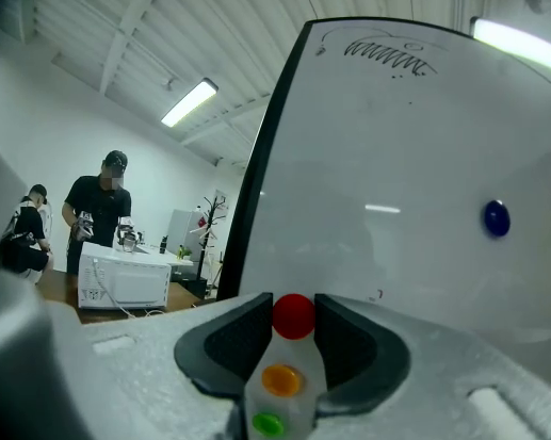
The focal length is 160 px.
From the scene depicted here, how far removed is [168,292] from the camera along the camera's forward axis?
3.261ft

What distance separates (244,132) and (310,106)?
274.3 centimetres

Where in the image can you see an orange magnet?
(282, 378)

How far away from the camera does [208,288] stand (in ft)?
9.012

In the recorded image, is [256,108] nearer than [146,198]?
Yes

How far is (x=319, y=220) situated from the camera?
116 millimetres

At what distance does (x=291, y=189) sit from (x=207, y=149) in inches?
145.76

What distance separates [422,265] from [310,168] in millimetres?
112

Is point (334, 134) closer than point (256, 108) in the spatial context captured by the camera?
Yes

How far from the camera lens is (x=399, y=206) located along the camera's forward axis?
96 millimetres

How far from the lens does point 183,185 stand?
290.2 centimetres

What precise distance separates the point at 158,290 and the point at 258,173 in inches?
36.65

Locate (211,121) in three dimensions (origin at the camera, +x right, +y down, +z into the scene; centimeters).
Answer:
(-104.9, -154.3, 226.4)

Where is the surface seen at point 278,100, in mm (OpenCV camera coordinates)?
(1, -141, 164)

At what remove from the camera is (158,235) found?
2.545m

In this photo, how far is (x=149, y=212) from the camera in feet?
7.938

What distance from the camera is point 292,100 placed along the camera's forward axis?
0.158 meters

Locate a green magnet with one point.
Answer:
(268, 425)

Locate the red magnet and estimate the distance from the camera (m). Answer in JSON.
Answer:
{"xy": [292, 316], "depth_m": 0.097}

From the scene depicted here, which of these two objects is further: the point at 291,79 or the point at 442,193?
the point at 291,79
